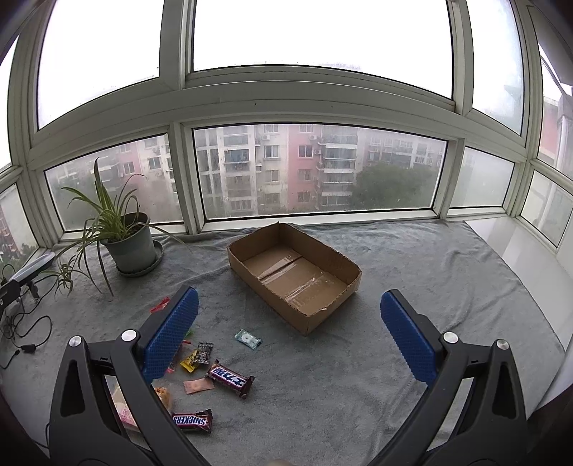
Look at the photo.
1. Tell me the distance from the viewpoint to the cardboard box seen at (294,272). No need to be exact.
492 millimetres
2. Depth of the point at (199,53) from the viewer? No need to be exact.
399 millimetres
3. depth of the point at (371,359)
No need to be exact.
304 millimetres
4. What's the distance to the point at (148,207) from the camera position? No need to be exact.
589 millimetres
